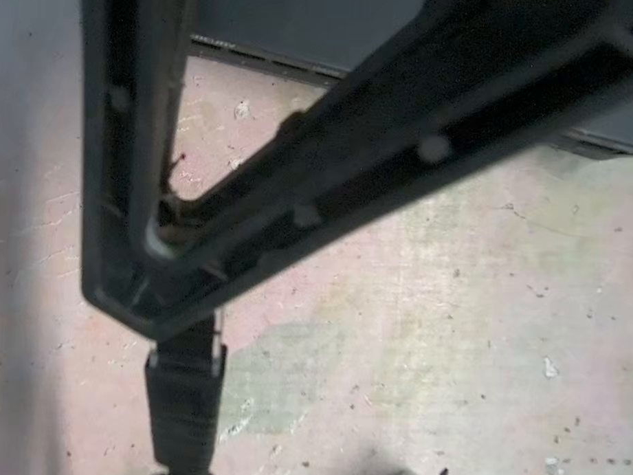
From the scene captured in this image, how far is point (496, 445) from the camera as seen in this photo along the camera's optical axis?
0.624 feet

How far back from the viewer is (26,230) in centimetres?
13.8

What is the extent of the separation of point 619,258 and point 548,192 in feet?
0.11

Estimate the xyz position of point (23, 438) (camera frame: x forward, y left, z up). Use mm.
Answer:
(137, 98, -65)

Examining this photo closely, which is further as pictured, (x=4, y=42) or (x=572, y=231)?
(x=572, y=231)

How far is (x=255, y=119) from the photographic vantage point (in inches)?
6.47

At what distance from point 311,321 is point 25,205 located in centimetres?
10.7

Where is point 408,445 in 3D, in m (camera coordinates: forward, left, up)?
(0.180, -0.029, -0.068)

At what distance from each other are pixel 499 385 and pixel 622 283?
57mm

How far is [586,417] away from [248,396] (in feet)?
0.40

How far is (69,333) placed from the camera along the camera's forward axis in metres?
0.14

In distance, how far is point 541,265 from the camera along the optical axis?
197mm

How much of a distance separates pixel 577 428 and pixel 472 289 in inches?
2.32

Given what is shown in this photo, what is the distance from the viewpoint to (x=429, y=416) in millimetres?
183

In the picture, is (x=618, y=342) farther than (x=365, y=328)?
Yes

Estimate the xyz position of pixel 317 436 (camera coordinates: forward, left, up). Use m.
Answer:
(0.170, 0.002, -0.065)

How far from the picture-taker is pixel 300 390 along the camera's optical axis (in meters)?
0.17

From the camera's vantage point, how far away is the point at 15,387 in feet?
0.45

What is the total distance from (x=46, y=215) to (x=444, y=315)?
0.475 feet

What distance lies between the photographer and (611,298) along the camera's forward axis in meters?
0.20
